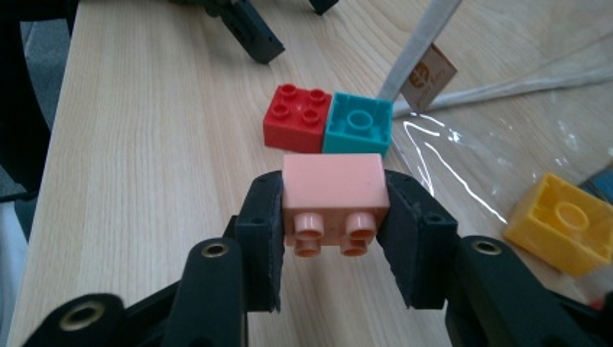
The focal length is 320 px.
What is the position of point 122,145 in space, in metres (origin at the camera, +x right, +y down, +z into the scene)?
(-0.101, -0.016, 0.172)

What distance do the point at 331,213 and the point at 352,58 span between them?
0.178 m

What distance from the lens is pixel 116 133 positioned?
176 millimetres

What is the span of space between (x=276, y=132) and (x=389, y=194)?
0.095 meters

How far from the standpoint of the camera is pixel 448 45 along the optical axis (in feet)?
0.803

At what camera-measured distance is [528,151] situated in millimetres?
183

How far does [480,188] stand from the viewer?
0.545 ft

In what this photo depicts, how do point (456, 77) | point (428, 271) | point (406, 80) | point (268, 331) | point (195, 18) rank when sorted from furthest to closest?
point (195, 18) > point (456, 77) > point (406, 80) > point (268, 331) > point (428, 271)

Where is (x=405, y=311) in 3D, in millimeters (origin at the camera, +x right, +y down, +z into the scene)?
(41, 57, 129)

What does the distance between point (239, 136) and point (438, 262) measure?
0.447ft

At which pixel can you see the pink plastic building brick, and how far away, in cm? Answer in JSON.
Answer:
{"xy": [333, 190], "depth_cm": 8.3}

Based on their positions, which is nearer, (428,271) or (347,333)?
(428,271)

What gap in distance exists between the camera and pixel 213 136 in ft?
0.586

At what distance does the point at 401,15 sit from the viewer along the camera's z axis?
10.64 inches

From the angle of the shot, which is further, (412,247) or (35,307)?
(35,307)

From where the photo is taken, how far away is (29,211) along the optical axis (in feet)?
0.762

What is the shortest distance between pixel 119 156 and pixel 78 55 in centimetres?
10.3

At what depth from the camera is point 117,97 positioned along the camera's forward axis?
0.193 metres
